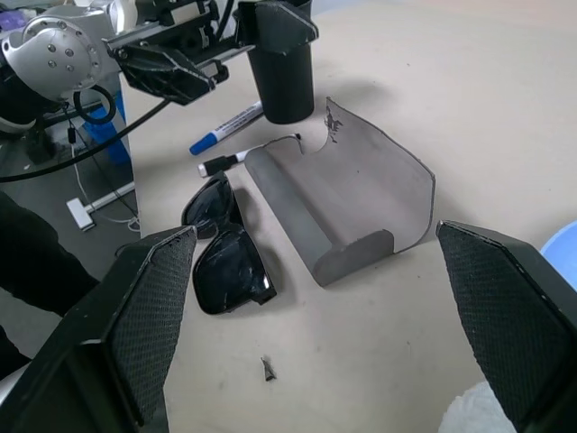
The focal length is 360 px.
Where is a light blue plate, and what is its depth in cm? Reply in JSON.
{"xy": [560, 252], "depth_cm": 19.1}
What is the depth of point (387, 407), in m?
0.168
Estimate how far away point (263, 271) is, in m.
0.224
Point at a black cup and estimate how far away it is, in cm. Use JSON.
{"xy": [283, 77], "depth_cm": 37.8}
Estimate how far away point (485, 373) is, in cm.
7.9
